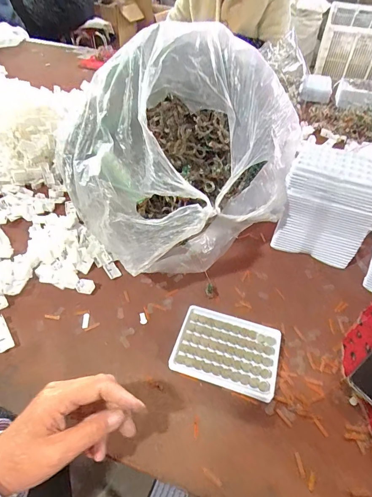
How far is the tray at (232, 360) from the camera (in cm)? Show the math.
Edges: (178, 333), (277, 368)
Physical span ≈ 13.8 cm
Span in the image = √((277 - 178)² + (368 - 333)²) = 105 px
Focal length ≈ 320 px
Distance = focal length × physical span / span in the image = 320 × 13.8 / 105 = 42.1 cm
